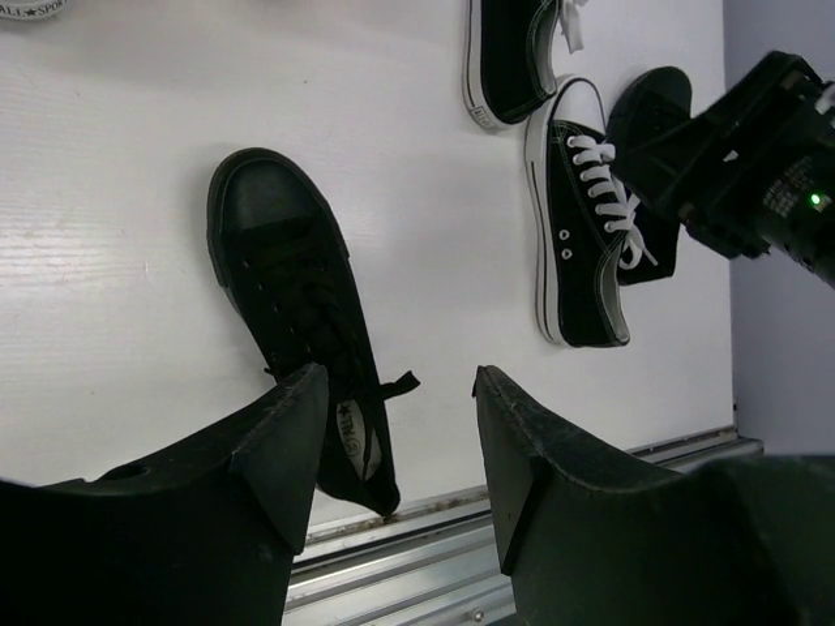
For a person facing the camera, which one is on their left, the black canvas sneaker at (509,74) or the all-black shoe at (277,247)?
the black canvas sneaker
A cursor meant for the all-black shoe was placed on the black canvas sneaker by mistake. Which direction, as seen in this photo, corrects it: right or left?
left
